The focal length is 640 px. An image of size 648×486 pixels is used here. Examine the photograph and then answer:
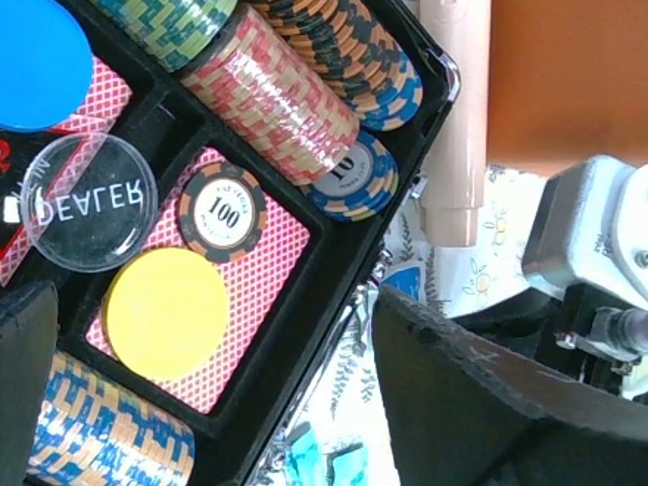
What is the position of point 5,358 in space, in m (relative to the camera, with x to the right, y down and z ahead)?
(-0.056, 0.021, 0.105)

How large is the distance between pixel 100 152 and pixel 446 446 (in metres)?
0.16

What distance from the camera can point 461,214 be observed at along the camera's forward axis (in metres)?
0.34

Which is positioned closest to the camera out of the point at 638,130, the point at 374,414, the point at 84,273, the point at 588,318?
the point at 588,318

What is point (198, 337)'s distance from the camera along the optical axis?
0.24 meters

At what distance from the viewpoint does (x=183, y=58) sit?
219 mm

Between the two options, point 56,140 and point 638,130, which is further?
point 638,130

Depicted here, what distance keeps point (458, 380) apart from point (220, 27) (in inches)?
6.39

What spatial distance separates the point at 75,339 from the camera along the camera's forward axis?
21.4cm

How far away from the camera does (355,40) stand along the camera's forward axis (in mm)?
269

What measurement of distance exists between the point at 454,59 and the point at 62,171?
201 mm

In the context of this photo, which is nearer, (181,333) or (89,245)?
(89,245)

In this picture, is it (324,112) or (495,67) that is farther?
(495,67)

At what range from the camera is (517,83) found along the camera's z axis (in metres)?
0.34

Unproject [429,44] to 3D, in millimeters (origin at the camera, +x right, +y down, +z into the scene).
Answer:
(47, -92, 300)

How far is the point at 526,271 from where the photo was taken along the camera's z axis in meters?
0.21

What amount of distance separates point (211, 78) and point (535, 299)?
170 mm

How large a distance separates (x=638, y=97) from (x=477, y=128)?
70 mm

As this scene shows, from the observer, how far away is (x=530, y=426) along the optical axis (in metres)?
0.08

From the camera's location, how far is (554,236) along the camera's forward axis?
20.5 cm

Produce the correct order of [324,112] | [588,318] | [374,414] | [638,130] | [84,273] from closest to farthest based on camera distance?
[588,318] → [84,273] → [324,112] → [638,130] → [374,414]

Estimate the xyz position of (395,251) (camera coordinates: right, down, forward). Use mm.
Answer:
(36, 4, 345)

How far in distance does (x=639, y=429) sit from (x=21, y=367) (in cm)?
9.9
